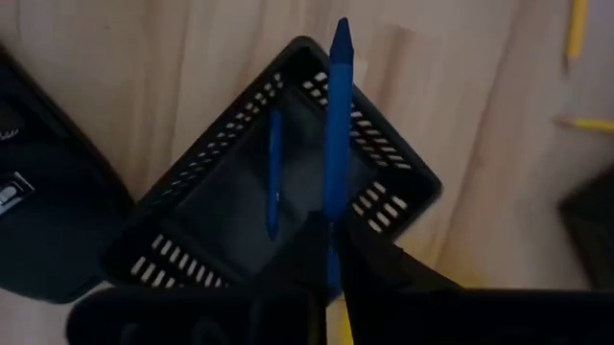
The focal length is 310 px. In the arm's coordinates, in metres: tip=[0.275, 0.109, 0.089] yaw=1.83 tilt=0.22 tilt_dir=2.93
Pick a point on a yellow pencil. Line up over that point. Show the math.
Yellow pencil: pixel (574, 34)
Where the gripper would land: (309, 180)
Offset right in the picture ≈ 0.189 m
Offset up in the picture ≈ 0.101 m
Picture right, in the arm's axes = (cos(yaw), sin(yaw)) = (cos(1.83), sin(1.83)) = (-0.256, 0.967)
Picture up, in the arm's axes = (-sin(yaw), cos(yaw)) = (-0.967, -0.256)
Move = offset right · picture right + offset up · picture up = 0.189 · (-0.256, 0.967) + 0.101 · (-0.967, -0.256) = (-0.146, 0.157) m
Goal = tip + move = (0.275, 0.109) + (-0.146, 0.157) = (0.129, 0.266) m
Distance to move = √((-0.146)² + 0.157²) = 0.214 m
Lined up before moving (within 0.02 m)? 0.214 ≥ 0.02, so no
